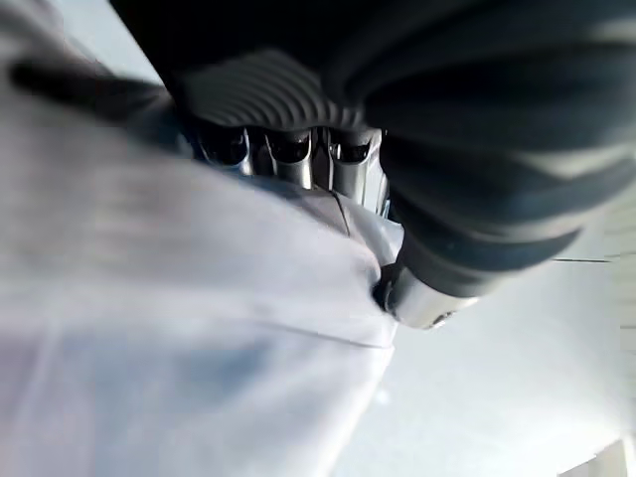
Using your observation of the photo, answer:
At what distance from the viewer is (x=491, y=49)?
42mm

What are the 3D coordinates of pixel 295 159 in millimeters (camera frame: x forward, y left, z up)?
(127, 12, 40)

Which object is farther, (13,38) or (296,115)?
(13,38)

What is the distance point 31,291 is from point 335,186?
0.117m

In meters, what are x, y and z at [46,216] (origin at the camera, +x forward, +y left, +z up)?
(0.115, 0.103, 0.015)

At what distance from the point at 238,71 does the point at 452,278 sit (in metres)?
0.072

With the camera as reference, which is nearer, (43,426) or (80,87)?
(43,426)

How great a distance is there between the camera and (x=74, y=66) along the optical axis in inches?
4.81

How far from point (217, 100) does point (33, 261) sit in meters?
0.089

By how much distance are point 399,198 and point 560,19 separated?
4.3 cm

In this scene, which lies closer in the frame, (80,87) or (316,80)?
(316,80)

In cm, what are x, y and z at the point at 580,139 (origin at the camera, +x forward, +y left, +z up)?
(4.3, -3.5, 1.6)

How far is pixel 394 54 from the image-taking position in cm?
5.0

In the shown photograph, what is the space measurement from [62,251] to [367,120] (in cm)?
11.7

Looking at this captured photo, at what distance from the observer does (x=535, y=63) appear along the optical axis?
40 mm

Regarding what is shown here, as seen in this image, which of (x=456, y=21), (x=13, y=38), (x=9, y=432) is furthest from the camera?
(x=13, y=38)

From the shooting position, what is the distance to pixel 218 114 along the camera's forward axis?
0.290ft

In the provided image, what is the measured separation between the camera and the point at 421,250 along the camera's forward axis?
8.1 centimetres

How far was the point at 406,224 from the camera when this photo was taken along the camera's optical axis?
0.259ft

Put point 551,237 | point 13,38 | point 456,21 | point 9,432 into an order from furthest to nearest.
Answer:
point 13,38
point 9,432
point 551,237
point 456,21

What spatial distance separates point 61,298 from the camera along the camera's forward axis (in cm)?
10.7

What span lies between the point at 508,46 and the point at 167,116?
0.440ft

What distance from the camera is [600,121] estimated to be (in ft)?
0.136
